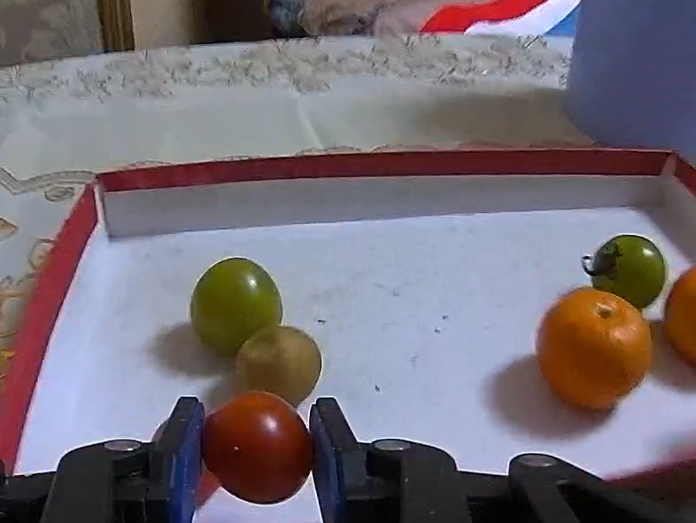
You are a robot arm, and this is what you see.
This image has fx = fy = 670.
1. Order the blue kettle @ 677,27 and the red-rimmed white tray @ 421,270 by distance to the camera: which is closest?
the red-rimmed white tray
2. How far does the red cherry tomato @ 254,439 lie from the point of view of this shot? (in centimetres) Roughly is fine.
13 cm
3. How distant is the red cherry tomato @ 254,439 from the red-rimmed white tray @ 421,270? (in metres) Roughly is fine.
0.17 m
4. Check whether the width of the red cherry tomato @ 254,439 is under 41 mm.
yes
